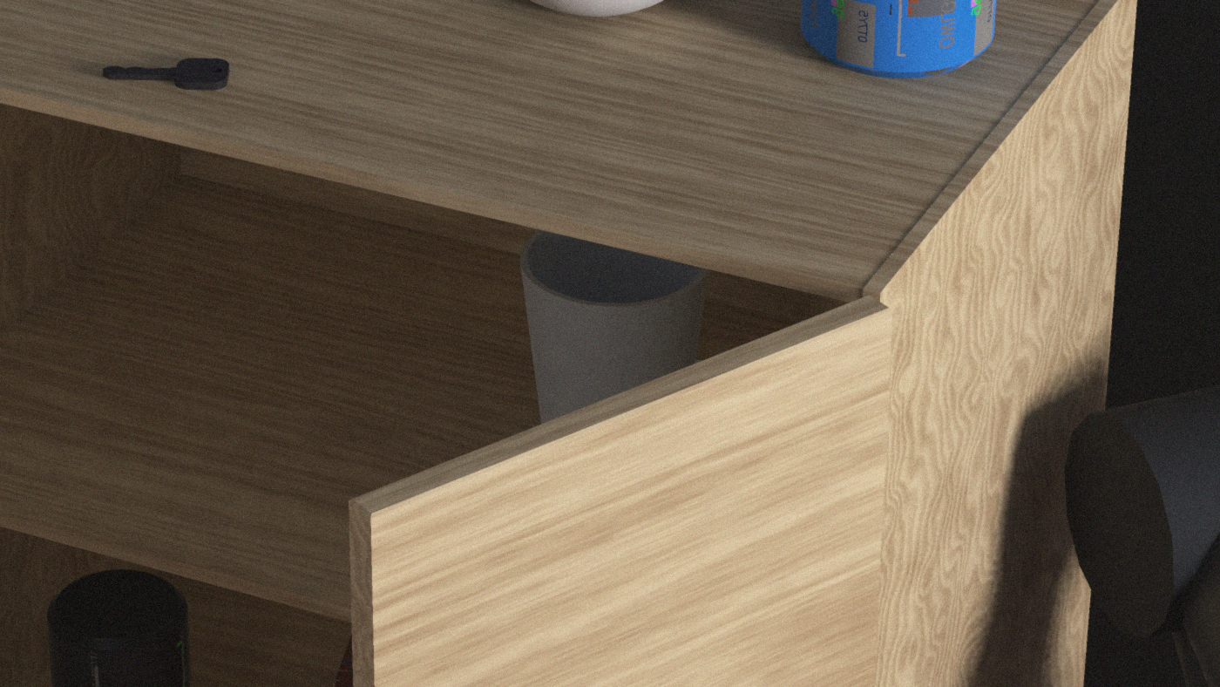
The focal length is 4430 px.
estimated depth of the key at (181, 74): 1.9 metres
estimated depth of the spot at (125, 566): 2.3 metres
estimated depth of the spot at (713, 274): 2.1 metres
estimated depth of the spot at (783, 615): 1.7 metres
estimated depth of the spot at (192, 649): 2.3 metres
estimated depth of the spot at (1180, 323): 2.3 metres
